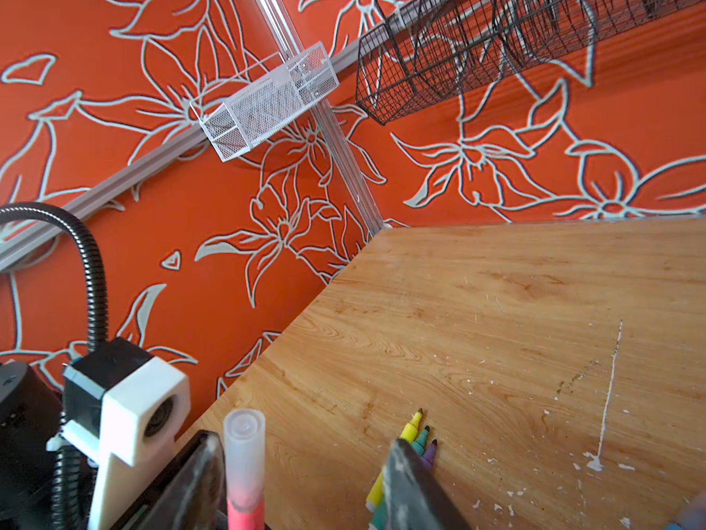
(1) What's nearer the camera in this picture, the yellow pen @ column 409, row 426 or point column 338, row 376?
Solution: yellow pen @ column 409, row 426
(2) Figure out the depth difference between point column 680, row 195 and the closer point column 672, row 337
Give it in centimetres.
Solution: 14.0
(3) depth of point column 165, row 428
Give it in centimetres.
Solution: 15.1
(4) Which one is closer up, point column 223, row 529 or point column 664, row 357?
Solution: point column 223, row 529
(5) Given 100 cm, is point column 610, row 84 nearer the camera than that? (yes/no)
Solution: Yes.
